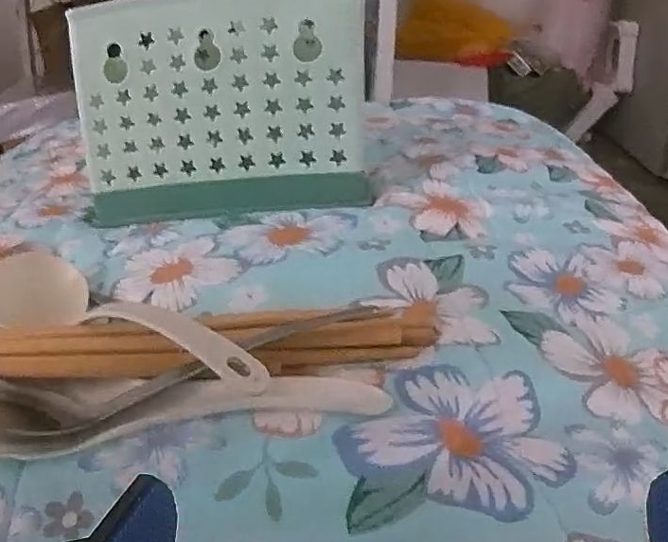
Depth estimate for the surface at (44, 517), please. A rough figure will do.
0.16 meters

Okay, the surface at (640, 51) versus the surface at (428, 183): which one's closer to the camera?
The surface at (428, 183)

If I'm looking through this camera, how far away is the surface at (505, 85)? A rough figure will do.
1.82 meters

